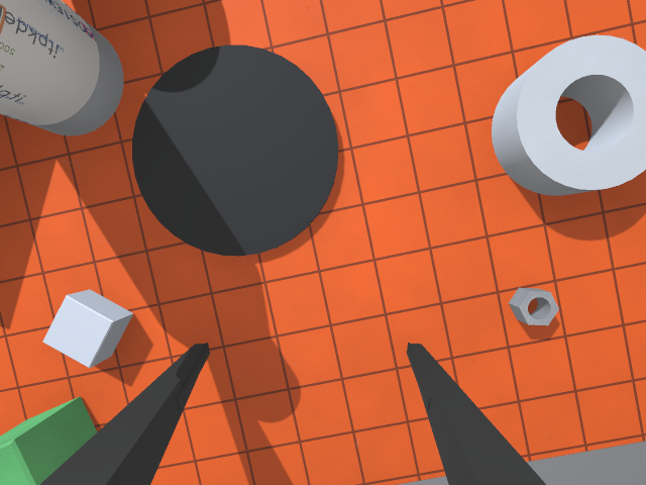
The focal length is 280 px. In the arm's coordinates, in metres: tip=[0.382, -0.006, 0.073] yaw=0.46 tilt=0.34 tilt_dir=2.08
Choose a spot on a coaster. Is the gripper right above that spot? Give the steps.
Coaster: pixel (235, 150)
Where the gripper would land: (308, 344)
Error right in the picture ≈ -0.035 m
Error up in the picture ≈ 0.099 m
Picture right, in the arm's axes = (cos(yaw), sin(yaw)) = (cos(0.46), sin(0.46)) = (0.896, 0.444)
Picture up, in the arm's axes = (-sin(yaw), cos(yaw)) = (-0.444, 0.896)
Move = error right * picture right + error up * picture up = -0.035 * (0.896, 0.444) + 0.099 * (-0.444, 0.896) = (-0.075, 0.073) m
New position = tip + move = (0.382, -0.006) + (-0.075, 0.073) = (0.307, 0.067) m
Length of the move = sqrt((-0.075)^2 + 0.073^2) = 0.105 m
Lined up (within 0.02 m)? 0.105 >= 0.02, so no
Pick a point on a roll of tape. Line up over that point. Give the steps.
Roll of tape: pixel (606, 102)
Where the gripper would land: (308, 344)
Error right in the picture ≈ 0.136 m
Error up in the picture ≈ 0.115 m
Picture right, in the arm's axes = (cos(yaw), sin(yaw)) = (cos(0.46), sin(0.46)) = (0.896, 0.444)
Picture up, in the arm's axes = (-sin(yaw), cos(yaw)) = (-0.444, 0.896)
Move = error right * picture right + error up * picture up = 0.136 * (0.896, 0.444) + 0.115 * (-0.444, 0.896) = (0.071, 0.163) m
New position = tip + move = (0.382, -0.006) + (0.071, 0.163) = (0.453, 0.157) m
Length of the move = sqrt(0.071^2 + 0.163^2) = 0.178 m
Already lined up (within 0.02 m)? 0.178 >= 0.02, so no
